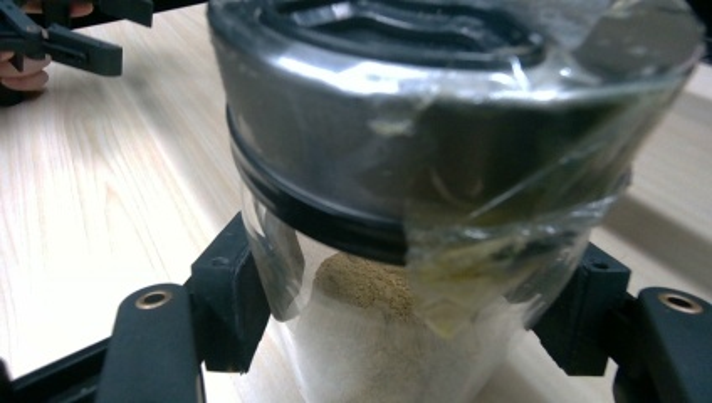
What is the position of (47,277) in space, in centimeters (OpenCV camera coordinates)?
(-18.0, 4.5, 21.2)

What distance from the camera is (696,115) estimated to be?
35.4cm

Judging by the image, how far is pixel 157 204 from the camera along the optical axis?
10.07 inches

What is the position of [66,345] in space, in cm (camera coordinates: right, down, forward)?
(-14.8, 7.4, 18.6)

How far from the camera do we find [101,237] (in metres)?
0.235

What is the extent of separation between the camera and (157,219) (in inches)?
9.69

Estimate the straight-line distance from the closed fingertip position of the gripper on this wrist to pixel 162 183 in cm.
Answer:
22.0

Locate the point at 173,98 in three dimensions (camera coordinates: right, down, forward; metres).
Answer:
(-0.177, -0.101, 0.355)

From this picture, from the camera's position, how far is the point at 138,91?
0.362 metres

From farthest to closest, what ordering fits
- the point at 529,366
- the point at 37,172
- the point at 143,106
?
the point at 143,106 → the point at 37,172 → the point at 529,366

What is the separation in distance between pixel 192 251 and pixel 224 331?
0.579 ft

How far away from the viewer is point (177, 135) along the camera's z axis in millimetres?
312

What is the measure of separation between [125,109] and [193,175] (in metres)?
0.127

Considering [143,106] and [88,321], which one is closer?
[88,321]

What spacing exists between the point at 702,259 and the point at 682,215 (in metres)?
0.040

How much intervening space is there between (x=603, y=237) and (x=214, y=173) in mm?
283

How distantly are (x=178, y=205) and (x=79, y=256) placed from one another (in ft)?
0.210

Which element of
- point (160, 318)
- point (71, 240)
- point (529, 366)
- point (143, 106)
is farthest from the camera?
point (143, 106)

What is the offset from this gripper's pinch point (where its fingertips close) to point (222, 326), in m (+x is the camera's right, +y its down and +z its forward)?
(-0.034, 0.018, -0.043)

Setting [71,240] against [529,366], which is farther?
[71,240]

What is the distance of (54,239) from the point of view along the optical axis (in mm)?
232

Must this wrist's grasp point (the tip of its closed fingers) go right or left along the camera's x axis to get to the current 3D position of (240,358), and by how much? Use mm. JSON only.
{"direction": "left", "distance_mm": 31}

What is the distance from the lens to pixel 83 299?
8.02 inches

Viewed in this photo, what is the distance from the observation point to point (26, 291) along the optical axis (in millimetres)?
205

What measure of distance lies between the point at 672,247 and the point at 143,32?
1.902 ft

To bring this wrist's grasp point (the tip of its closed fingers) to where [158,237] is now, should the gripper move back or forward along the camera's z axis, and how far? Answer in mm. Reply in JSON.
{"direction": "forward", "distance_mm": 123}

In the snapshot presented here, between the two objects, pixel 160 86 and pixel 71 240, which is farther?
pixel 160 86
